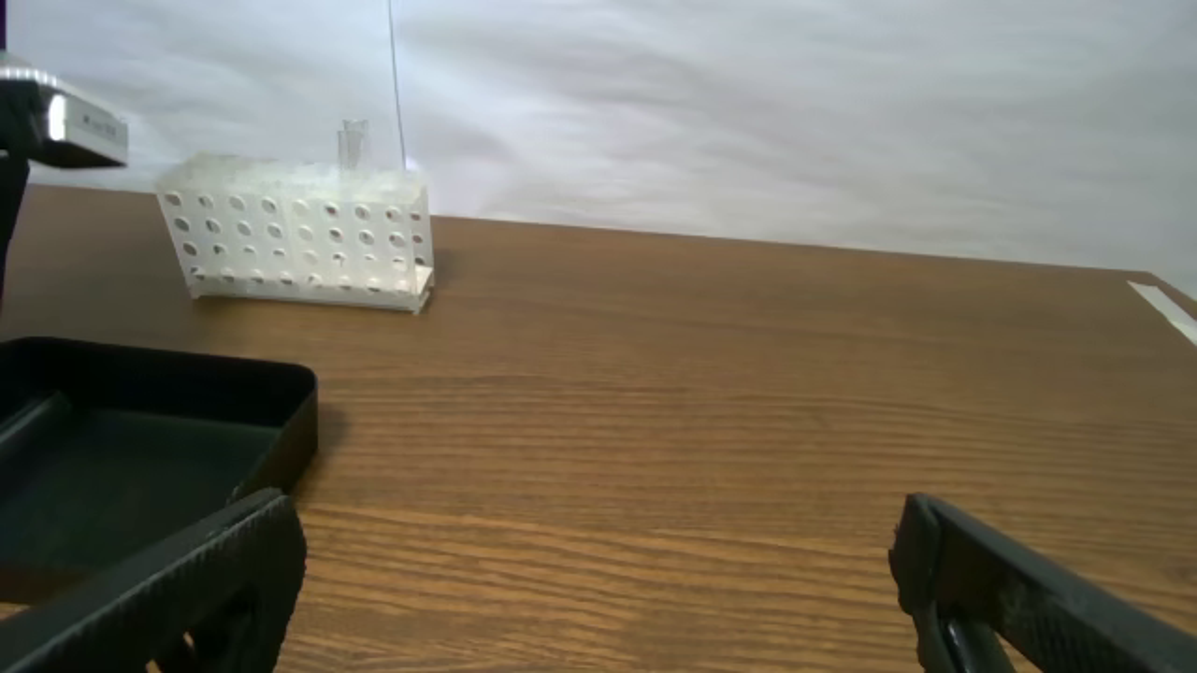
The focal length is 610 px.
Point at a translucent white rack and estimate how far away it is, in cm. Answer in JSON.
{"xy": [302, 232], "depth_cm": 44.0}
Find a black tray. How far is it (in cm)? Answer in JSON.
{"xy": [146, 432], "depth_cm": 34.0}
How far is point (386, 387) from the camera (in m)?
0.392
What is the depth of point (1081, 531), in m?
0.330
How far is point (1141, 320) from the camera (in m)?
0.547
